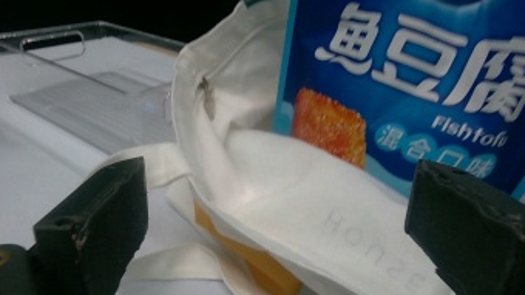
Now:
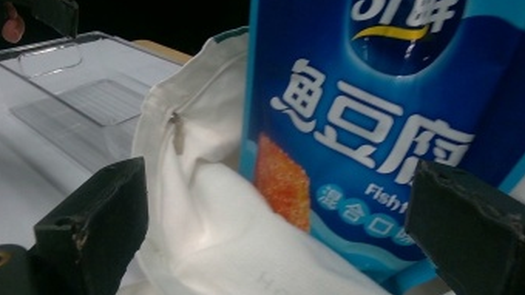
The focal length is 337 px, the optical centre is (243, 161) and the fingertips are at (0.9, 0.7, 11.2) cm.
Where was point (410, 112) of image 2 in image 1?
[477, 40]
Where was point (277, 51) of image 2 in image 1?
[323, 0]
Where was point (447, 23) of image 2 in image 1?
out of view
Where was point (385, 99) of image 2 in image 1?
[448, 30]
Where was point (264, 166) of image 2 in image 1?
[307, 121]
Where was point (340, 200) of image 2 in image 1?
[402, 138]
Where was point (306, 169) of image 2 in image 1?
[361, 112]
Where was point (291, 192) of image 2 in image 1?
[342, 140]
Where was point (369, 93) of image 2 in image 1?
[432, 24]
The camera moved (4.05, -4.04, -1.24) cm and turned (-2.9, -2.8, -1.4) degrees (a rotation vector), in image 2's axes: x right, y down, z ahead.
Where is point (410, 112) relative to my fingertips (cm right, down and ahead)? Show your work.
Same point in image 1: (477, 40)
Lens distortion: small
Corrected for the turn = (477, 40) rotated by (2.9, 2.8, 1.4) degrees = (511, 22)
Disparity in x = 511 - 410 = 101 px
Pixels from centre = 511 - 243 = 268 px
Depth = (focal length * move right - pixels from centre * move ahead) / disparity = (337 * 4.05 - 268 * (-1.24)) / 101 = (1364.85 - (-332.32)) / 101 = 1697.17 / 101 = 16.8 cm
Right of the camera = (x - centre x) * depth / focal length = (410 - 243) * 16.8 / 337 = 8.3 cm
Down from the camera = (y - centre y) * depth / focal length = (112 - 161) * 16.8 / 337 = -2.4 cm
Offset = (right, down, depth) - fingertips = (8.3, -2.4, 16.8) - (0.9, 0.7, 11.2) = (7.4, -3.1, 5.6) cm
Between the fingers? no
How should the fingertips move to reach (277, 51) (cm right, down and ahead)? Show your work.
Same point in image 1: (323, 0)
Lens distortion: small
Corrected for the turn = (323, 0) rotated by (2.9, 2.8, 1.4) degrees = (347, -22)
Disparity in y = -22 - 51 = -73 px
Pixels from centre = -22 - 161 = -183 px
Depth = (focal length * move down - pixels from centre * move ahead) / disparity = (337 * (-4.04) - (-183) * (-1.24)) / (-73) = (-1361.48 - 226.92) / (-73) = -1588.4 / (-73) = 21.8 cm
Right of the camera = (x - centre x) * depth / focal length = (277 - 243) * 21.8 / 337 = 2.2 cm
Down from the camera = (y - centre y) * depth / focal length = (51 - 161) * 21.8 / 337 = -7.1 cm
Offset = (right, down, depth) - fingertips = (2.2, -7.1, 21.8) - (0.9, 0.7, 11.2) = (1.3, -7.8, 10.6) cm
Between the fingers? no
